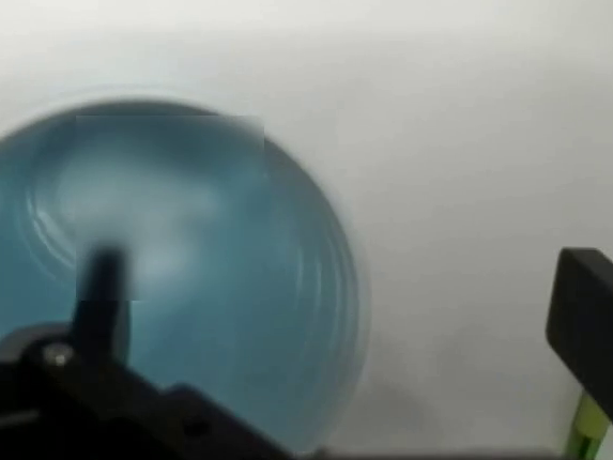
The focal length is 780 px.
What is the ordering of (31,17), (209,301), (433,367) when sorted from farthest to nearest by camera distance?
(433,367) → (209,301) → (31,17)

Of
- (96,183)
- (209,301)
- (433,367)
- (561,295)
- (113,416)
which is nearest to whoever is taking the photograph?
(113,416)

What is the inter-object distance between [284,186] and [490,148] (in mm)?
75

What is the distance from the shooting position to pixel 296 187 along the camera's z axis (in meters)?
0.277

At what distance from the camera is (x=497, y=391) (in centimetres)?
32.1

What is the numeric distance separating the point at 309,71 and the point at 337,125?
0.022 metres

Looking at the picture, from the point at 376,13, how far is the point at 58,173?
0.120m

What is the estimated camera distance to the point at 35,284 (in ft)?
0.861

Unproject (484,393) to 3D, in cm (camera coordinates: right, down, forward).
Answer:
(6.7, 6.2, 32.0)

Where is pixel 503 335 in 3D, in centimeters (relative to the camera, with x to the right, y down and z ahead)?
(7.3, 3.9, 31.4)

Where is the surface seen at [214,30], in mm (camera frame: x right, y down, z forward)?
(-30, -66, 254)

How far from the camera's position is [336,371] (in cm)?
30.1

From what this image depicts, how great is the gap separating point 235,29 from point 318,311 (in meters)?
0.106

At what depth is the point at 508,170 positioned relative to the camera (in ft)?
0.965

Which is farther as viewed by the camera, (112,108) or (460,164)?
(460,164)

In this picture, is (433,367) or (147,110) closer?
(147,110)

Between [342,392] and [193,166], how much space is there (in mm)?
105

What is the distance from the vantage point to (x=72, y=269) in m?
0.265

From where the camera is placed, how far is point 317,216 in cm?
28.2

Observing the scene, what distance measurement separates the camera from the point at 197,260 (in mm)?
275

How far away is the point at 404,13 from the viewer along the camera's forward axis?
0.880 ft

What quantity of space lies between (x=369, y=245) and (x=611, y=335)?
0.147 meters

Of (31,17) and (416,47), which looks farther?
(416,47)
